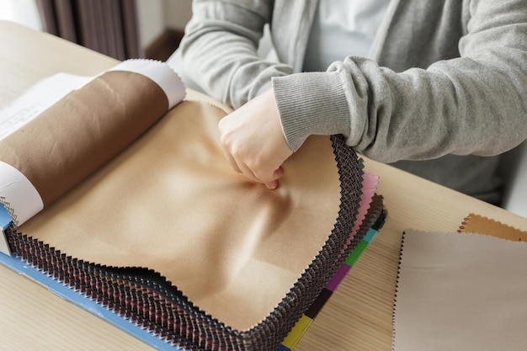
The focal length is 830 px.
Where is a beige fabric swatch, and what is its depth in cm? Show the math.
Position in the image: (200, 217)
Endpoints: (26, 222), (332, 227)
Size in pixels = sqrt((332 - 26)^2 + (227 - 222)^2) = 306 px
Actual size: about 27.6 cm
Depth = focal length * actual size / size in pixels = 830 * 27.6 / 306 = 74.9 cm
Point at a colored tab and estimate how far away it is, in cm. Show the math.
Position in the image: (297, 332)
Endpoints: (286, 347), (308, 317)
Size in pixels = sqrt((308 - 286)^2 + (347 - 317)^2) = 37 px
Actual size: about 3.2 cm
Depth = focal length * actual size / size in pixels = 830 * 3.2 / 37 = 71.8 cm
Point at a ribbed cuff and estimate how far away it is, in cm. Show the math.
Position in the image: (311, 106)
Endpoints: (274, 91), (350, 122)
Size in pixels = sqrt((350 - 274)^2 + (122 - 91)^2) = 82 px
Actual size: about 7.7 cm
Depth = focal length * actual size / size in pixels = 830 * 7.7 / 82 = 77.9 cm
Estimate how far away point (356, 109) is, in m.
0.764
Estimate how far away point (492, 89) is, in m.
0.838
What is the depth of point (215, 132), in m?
0.852
